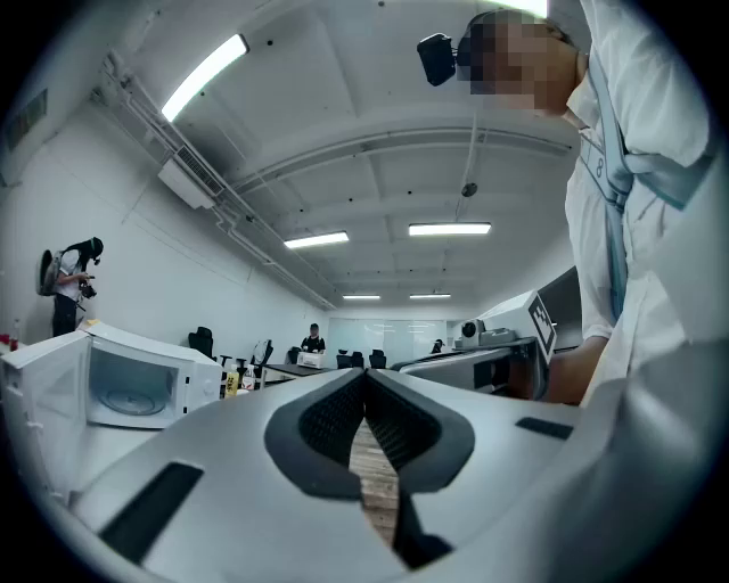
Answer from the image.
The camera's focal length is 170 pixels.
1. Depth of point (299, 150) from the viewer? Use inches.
Somewhere near 73.6 in.
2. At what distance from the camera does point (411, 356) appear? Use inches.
That's 215.1 in.
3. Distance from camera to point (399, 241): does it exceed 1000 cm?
nope
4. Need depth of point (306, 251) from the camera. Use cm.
About 461.5 cm.
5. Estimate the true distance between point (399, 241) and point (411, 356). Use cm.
Estimated: 380.2 cm.
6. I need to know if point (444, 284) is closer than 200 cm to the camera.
nope
